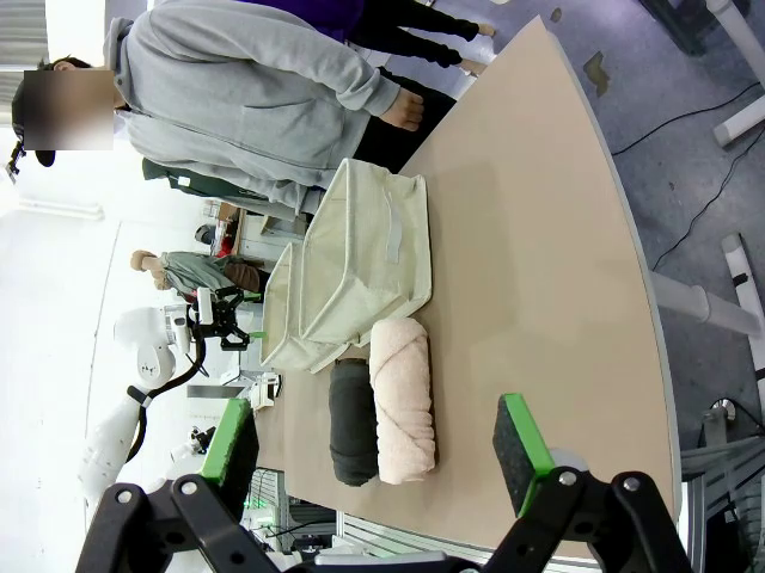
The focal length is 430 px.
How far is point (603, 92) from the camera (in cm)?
135.0
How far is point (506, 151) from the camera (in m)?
0.49
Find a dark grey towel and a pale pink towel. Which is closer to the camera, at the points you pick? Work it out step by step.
Dark grey towel: at (350, 424), depth ≈ 64.9 cm
Pale pink towel: at (404, 400), depth ≈ 52.6 cm
Compare the depths: 52.6 < 64.9
Closer: pale pink towel
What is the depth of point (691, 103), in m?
1.01
